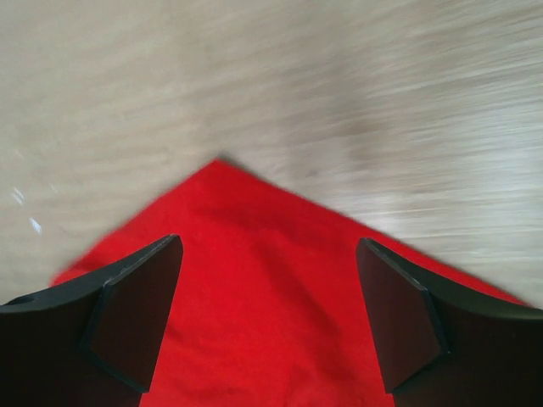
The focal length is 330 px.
Which is nearer to us in this shot, the point at (446, 176) or the point at (256, 307)? Answer: The point at (446, 176).
Can you measure the point at (393, 29) to the point at (256, 307)? Answer: ~25.5 centimetres.
Say the depth of the point at (59, 131). Answer: ~34.8 centimetres.
What is the distance between the camera and the point at (401, 165)? Answer: ~24.0 centimetres.
